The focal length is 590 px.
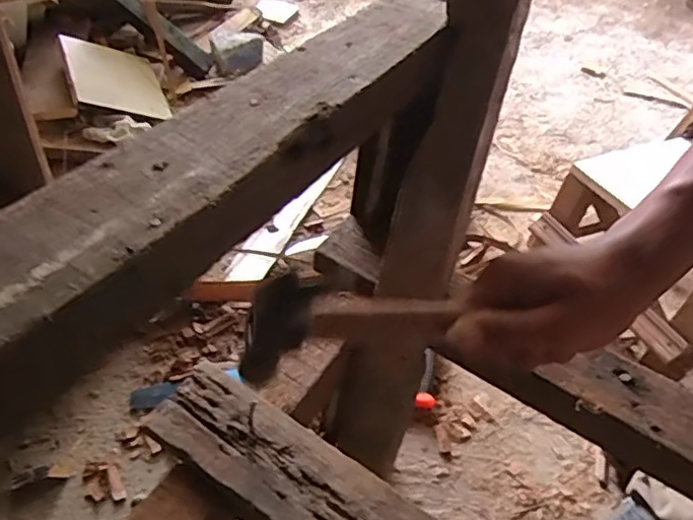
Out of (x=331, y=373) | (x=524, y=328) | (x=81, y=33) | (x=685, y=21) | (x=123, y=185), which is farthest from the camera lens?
(x=685, y=21)

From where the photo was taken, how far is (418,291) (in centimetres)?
41.8

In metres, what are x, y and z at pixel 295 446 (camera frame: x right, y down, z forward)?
(-0.032, 0.115, 0.368)

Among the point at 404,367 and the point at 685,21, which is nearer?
the point at 404,367

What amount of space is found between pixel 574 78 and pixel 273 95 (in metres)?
1.656

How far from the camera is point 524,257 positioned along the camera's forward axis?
366mm

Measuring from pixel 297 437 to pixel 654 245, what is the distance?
0.786 feet

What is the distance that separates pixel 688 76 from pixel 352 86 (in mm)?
1910

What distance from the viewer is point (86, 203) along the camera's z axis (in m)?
0.227

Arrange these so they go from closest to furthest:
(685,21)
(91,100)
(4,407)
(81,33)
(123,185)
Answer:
(4,407) < (123,185) < (91,100) < (81,33) < (685,21)

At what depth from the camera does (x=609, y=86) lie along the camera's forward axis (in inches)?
67.92

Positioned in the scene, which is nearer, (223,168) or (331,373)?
(223,168)

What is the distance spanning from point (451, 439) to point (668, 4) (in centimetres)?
212.9

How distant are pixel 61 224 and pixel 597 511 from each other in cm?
75.3

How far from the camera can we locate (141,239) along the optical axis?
0.709ft

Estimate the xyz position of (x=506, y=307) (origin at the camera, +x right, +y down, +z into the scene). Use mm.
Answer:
(91, 27, 343)

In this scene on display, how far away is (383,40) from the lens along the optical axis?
13.92 inches

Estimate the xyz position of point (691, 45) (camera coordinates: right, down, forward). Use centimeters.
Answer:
(113.7, -70.9, 199.1)

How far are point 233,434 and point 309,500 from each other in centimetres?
6.1

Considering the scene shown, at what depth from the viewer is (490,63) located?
1.195 ft

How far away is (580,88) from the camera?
1.695 m

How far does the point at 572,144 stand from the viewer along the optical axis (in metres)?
1.468
